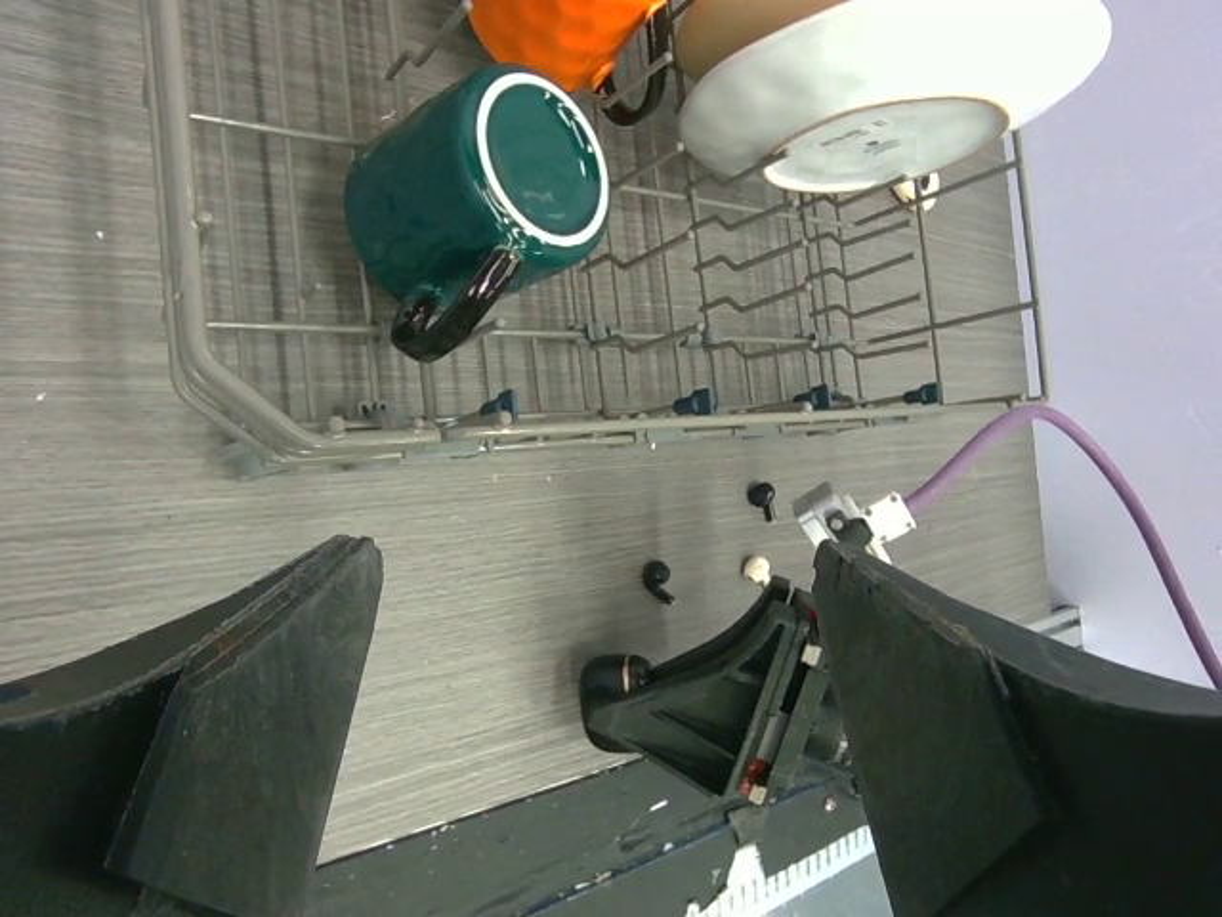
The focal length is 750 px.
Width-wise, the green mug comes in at 0.08 m.
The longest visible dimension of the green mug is 0.11 m.
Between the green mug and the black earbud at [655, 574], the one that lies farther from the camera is the black earbud.
